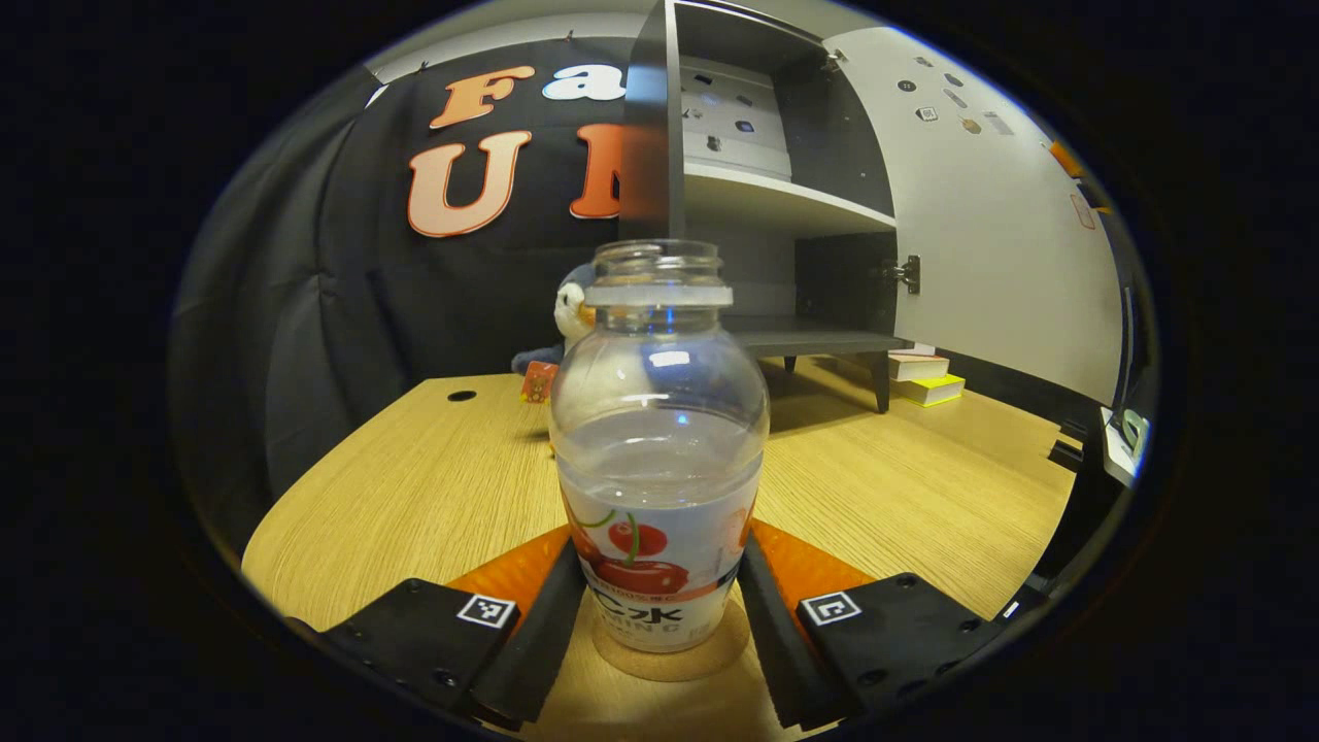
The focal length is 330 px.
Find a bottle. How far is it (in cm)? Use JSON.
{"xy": [656, 395], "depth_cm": 8.0}
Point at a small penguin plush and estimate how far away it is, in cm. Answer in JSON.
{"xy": [574, 315], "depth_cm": 31.7}
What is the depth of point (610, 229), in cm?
62.6
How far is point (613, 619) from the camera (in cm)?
10.5
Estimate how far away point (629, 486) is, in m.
0.08
